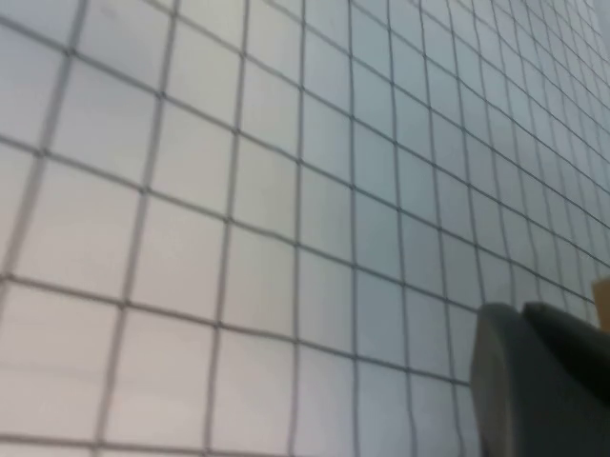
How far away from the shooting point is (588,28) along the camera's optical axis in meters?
0.797

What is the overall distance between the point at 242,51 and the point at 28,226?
155mm

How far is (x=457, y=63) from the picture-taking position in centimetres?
47.4

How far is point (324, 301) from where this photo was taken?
280mm

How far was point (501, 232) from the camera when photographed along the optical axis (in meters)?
0.429

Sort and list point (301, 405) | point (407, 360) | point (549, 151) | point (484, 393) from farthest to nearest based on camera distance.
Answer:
point (549, 151), point (407, 360), point (301, 405), point (484, 393)

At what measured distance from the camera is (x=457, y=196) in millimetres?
403

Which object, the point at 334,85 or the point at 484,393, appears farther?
the point at 334,85

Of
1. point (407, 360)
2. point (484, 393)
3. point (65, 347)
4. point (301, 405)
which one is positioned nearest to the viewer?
point (484, 393)

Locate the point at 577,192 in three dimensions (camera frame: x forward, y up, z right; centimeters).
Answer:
(56.0, 4.1, 26.9)

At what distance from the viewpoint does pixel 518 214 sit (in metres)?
0.459

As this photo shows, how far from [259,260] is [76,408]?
0.336 feet

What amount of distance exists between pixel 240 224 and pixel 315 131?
86 millimetres

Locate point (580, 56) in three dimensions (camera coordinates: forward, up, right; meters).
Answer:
(0.724, 0.223, 0.354)

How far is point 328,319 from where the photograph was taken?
278 millimetres

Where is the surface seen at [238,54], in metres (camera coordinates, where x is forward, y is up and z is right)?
(0.302, 0.095, -0.031)

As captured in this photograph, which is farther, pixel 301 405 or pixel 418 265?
pixel 418 265

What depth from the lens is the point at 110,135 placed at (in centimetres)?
23.4

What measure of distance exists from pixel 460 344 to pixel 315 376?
0.125m

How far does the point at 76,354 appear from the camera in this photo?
0.196 meters

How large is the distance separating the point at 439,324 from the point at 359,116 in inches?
5.29
